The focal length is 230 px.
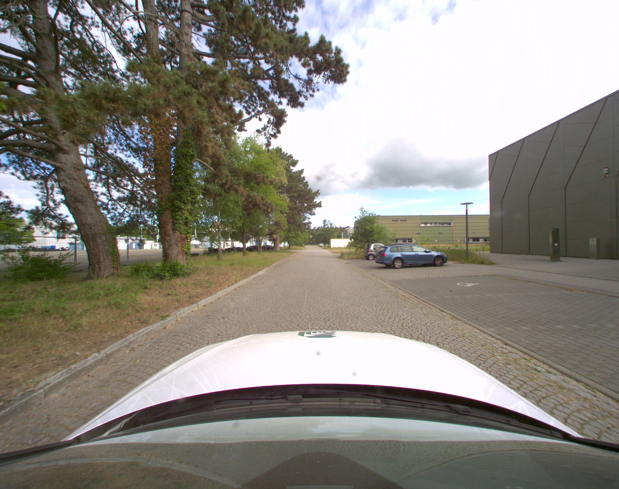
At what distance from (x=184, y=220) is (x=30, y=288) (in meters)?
4.40

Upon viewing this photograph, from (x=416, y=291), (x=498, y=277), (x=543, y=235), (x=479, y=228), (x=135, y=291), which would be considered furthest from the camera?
(x=479, y=228)

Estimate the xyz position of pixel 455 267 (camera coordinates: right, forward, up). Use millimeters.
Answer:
(7977, 13021, -1369)

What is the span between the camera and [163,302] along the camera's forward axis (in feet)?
17.6

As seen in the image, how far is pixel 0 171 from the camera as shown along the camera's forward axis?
6.41m

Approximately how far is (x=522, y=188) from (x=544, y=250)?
5.55m

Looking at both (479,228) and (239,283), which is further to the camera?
(479,228)

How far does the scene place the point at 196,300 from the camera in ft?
19.8

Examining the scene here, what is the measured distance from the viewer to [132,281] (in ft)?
21.8

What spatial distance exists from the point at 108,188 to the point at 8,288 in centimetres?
889

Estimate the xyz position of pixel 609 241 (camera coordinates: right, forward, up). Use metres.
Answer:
(18.04, 14.15, 0.13)

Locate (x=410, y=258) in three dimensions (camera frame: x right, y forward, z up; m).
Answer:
(5.90, 14.14, -0.92)

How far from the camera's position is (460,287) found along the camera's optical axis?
804cm

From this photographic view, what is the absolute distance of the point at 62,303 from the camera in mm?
4198

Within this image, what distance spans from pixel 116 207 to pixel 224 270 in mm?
7034

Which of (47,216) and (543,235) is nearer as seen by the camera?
(47,216)

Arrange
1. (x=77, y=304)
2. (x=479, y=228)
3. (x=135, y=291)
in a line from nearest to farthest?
(x=77, y=304) < (x=135, y=291) < (x=479, y=228)

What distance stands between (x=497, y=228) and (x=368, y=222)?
12345 mm

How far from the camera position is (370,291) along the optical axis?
7.47 meters

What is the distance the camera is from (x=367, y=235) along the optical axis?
25.6m

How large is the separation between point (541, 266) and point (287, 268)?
14.1 meters

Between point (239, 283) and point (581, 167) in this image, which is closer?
point (239, 283)

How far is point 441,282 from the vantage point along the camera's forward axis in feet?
29.8
